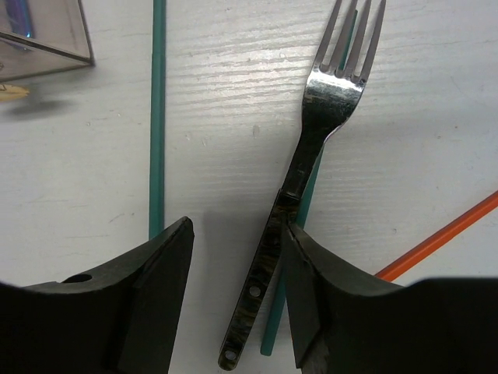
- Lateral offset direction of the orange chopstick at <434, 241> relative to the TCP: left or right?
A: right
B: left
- A
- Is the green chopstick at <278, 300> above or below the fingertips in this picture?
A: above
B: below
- B
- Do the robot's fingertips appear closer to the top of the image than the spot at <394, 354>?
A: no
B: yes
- B
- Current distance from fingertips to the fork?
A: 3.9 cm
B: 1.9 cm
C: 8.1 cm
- C
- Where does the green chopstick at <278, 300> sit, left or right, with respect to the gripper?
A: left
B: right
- B
